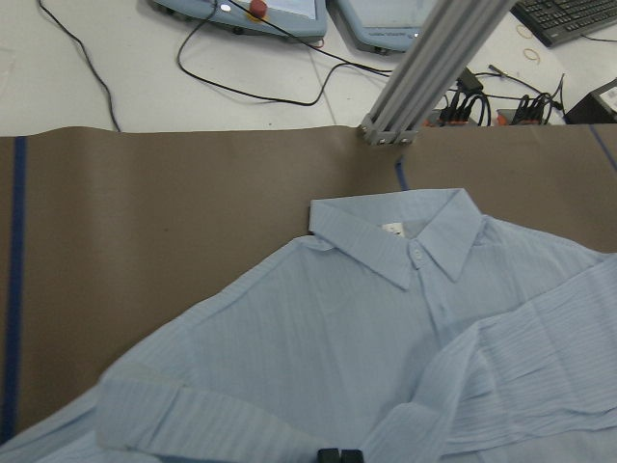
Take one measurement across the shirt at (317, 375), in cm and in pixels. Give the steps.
Actual size ≈ 18.2 cm
Edge pixels: (241, 278), (369, 441)
Size in the image = √((369 − 241)² + (441 − 278)²) = 207 px
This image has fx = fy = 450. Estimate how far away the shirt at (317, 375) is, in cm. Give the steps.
Depth = focal length × actual size / size in the image = 450 × 18.2 / 207 = 39.6 cm
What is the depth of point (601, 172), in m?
0.679
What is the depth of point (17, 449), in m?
0.305
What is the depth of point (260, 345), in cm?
39.5
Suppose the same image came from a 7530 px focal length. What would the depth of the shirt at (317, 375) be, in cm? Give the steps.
Depth = focal length × actual size / size in the image = 7530 × 18.2 / 207 = 662.1 cm
